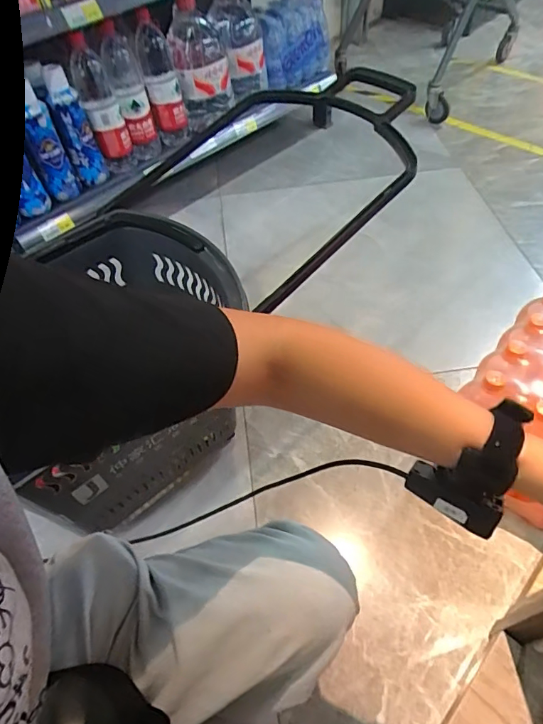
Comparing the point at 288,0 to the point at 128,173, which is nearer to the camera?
the point at 128,173

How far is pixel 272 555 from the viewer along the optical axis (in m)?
0.430

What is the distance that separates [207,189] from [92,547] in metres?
1.412

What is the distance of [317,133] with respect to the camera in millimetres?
1969

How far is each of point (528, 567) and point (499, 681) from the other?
210 mm

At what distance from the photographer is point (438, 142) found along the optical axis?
5.867ft

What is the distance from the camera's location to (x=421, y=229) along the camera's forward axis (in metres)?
1.436

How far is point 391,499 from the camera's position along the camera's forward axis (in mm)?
867

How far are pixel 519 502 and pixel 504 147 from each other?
4.835 ft

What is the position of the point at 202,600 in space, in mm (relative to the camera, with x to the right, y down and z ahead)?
(-59, 207, 403)

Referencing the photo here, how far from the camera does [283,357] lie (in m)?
0.309

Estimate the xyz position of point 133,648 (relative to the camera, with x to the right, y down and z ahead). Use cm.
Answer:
(-12.2, 25.2, 40.9)

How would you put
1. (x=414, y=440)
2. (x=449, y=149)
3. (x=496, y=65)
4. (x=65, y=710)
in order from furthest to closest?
(x=496, y=65) > (x=449, y=149) > (x=65, y=710) > (x=414, y=440)

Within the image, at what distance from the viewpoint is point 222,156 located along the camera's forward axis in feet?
5.480

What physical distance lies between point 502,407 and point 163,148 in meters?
1.385

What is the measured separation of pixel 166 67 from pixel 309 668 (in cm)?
141.1

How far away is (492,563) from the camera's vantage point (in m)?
0.786

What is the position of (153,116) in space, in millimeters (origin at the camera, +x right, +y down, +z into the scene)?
(-340, -707, 1335)

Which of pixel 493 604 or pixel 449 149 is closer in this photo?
pixel 493 604

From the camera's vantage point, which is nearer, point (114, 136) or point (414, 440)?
point (414, 440)

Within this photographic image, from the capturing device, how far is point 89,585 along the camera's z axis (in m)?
0.430

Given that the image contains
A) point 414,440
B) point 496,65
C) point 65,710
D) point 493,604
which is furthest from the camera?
point 496,65

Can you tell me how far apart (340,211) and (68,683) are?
1281mm
